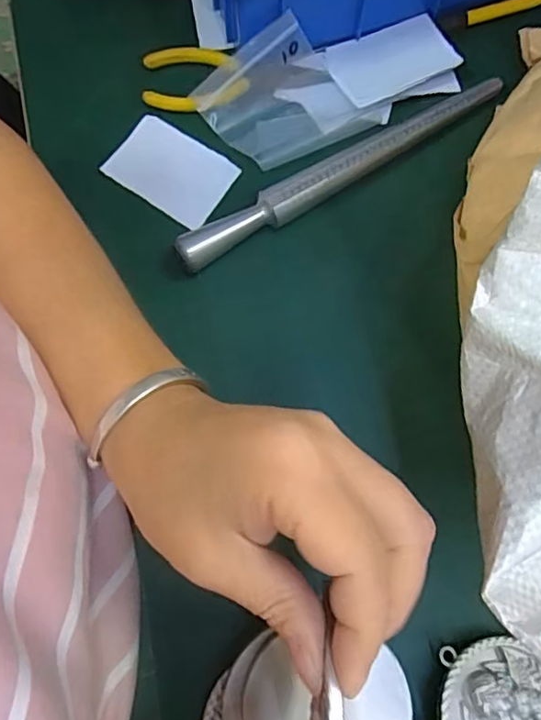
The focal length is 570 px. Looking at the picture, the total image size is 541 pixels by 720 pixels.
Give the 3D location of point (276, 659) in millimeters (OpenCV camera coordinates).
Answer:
(3, 137, 265)

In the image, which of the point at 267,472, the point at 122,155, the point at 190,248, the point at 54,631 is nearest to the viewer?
the point at 267,472

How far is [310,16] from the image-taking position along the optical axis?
35.6 cm

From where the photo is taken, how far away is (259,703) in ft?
0.860

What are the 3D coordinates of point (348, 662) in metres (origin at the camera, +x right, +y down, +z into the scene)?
(0.022, 0.088, 0.169)

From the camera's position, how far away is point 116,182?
1.199ft

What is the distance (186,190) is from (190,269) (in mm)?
59

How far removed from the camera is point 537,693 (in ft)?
0.931

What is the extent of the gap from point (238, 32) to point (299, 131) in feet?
0.262

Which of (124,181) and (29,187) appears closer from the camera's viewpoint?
(29,187)

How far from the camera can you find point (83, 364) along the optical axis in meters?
0.213

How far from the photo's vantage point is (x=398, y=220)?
360 mm

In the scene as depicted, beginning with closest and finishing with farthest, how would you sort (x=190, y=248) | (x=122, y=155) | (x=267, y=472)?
(x=267, y=472) < (x=190, y=248) < (x=122, y=155)

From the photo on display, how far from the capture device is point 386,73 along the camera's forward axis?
0.381 metres

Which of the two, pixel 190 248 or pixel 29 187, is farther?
pixel 190 248

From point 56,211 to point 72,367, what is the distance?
8.4cm

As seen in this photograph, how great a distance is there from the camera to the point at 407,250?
1.171 ft

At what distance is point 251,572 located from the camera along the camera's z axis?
0.182m

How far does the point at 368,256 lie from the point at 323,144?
80mm

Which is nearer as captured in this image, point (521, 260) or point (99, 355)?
point (521, 260)

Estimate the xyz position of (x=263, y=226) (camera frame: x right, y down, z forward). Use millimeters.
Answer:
(-5, -82, 348)

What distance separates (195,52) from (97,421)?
288 millimetres

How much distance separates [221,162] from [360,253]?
0.106 m
